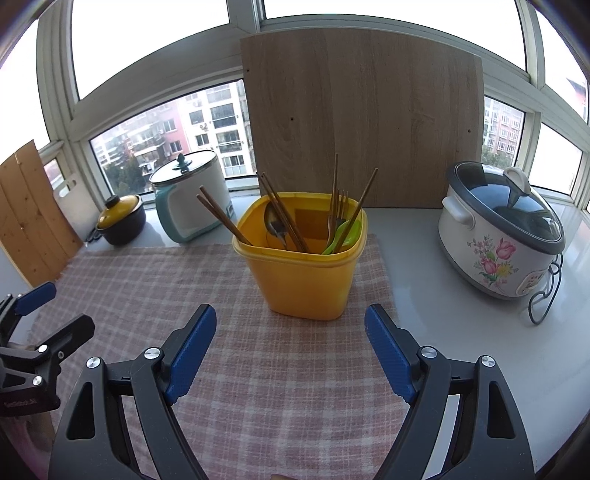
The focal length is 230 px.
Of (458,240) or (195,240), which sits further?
(195,240)

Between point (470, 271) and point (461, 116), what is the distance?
34.9 cm

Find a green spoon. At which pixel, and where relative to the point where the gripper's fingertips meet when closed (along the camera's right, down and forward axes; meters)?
[351,235], offset (0.071, -0.049, 0.137)

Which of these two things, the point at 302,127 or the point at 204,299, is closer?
the point at 204,299

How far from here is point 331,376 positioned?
245mm

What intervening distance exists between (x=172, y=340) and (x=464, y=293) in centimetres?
41.3

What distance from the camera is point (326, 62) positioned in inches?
13.10

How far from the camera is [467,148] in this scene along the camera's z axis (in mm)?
375

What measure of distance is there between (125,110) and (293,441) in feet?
2.634

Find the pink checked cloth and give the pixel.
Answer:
(258,369)

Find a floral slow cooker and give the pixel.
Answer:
[502,229]

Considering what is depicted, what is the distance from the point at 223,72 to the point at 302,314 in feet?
1.714

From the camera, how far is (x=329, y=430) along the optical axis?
193 millimetres

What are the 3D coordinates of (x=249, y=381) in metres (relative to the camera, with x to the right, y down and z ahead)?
(-0.053, 0.174, 0.250)

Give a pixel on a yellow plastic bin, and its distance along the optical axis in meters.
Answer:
(304, 275), 0.228 meters

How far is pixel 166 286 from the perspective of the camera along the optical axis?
0.385 metres

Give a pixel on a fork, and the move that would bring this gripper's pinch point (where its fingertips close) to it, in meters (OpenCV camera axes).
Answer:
(341,209), offset (0.063, -0.083, 0.152)

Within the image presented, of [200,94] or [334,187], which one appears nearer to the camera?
[334,187]

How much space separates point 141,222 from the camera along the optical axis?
1.764 feet

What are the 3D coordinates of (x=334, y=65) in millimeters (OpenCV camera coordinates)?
(85, -352, 334)

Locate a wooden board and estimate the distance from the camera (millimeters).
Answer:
(363, 115), 386 millimeters

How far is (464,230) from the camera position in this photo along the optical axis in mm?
272

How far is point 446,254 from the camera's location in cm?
33.4
